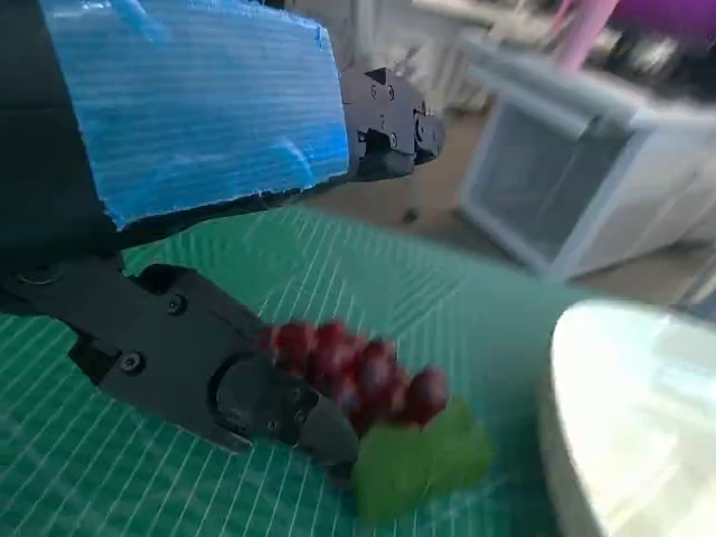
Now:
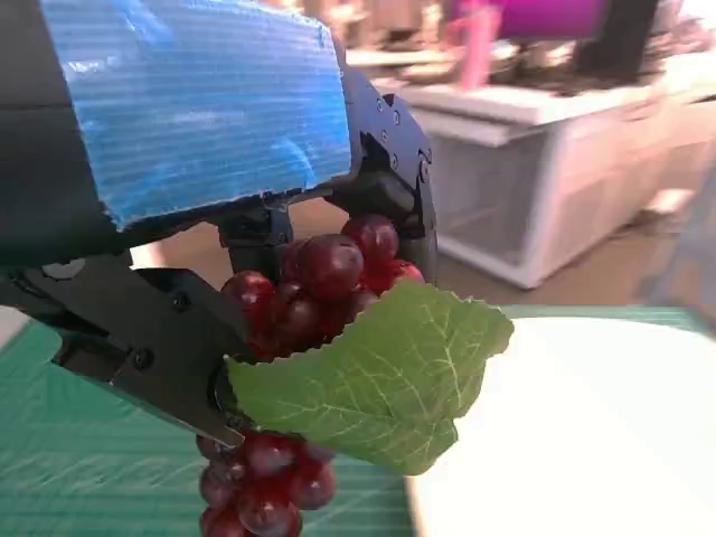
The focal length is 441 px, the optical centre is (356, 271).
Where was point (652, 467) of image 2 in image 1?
out of view
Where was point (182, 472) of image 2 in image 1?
hidden
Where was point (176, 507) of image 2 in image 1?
hidden
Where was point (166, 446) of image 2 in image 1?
hidden
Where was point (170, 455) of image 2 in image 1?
hidden
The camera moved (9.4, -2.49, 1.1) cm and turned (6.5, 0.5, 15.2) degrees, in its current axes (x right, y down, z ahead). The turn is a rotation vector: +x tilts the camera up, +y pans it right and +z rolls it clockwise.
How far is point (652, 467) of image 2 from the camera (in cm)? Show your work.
Match in image 1: out of view, so can't triangulate
Depth by eye: about 26.9 cm
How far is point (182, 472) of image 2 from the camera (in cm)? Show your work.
Match in image 1: hidden, so can't triangulate
Depth by eye: about 26.3 cm
